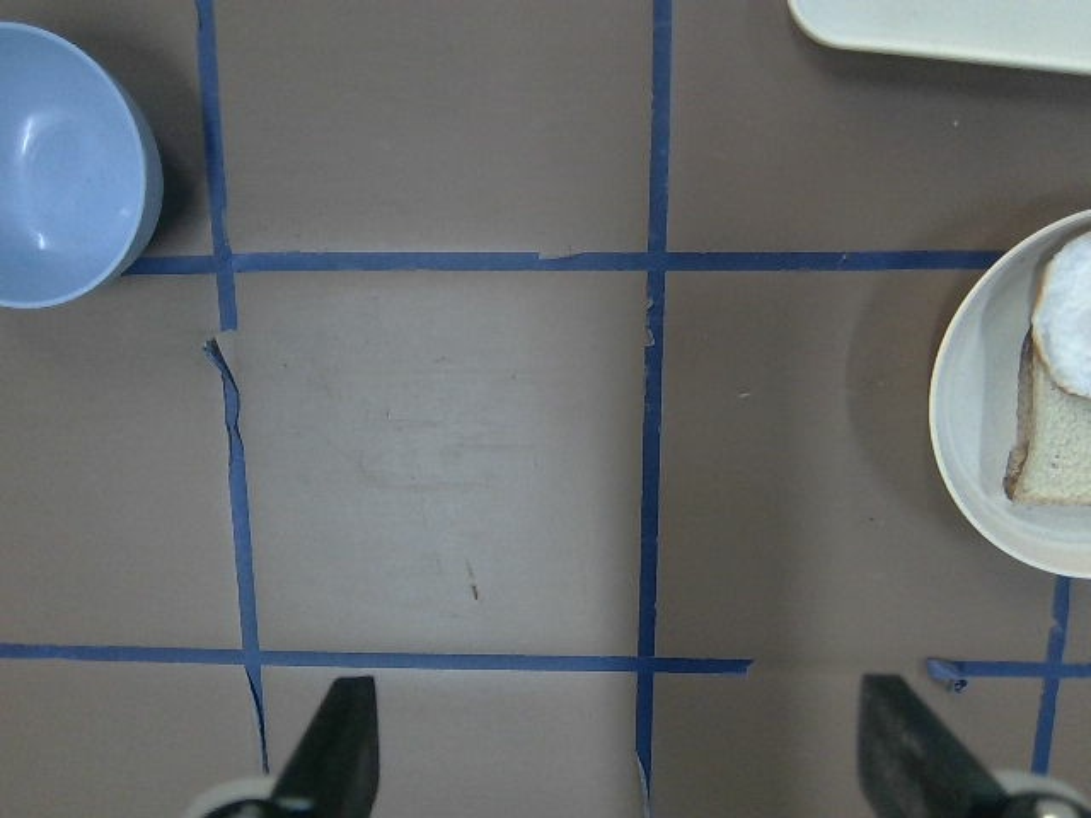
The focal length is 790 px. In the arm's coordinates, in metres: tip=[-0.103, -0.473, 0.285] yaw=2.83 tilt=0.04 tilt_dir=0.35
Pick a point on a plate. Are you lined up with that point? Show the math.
Plate: pixel (972, 411)
Going straight down, the gripper lands at: (593, 440)
Error right in the picture ≈ 0.208 m
Error up in the picture ≈ 0.013 m
Picture right, in the arm's axes = (cos(yaw), sin(yaw)) = (cos(2.83), sin(2.83)) = (-0.952, 0.307)
Picture up, in the arm's axes = (-sin(yaw), cos(yaw)) = (-0.307, -0.952)
Move = error right * picture right + error up * picture up = 0.208 * (-0.952, 0.307) + 0.013 * (-0.307, -0.952) = (-0.202, 0.051) m
Goal = tip + move = (-0.103, -0.473) + (-0.202, 0.051) = (-0.305, -0.422) m
Length of the move = sqrt((-0.202)^2 + 0.051^2) = 0.208 m
Lined up (within 0.02 m)? 0.208 >= 0.02, so no
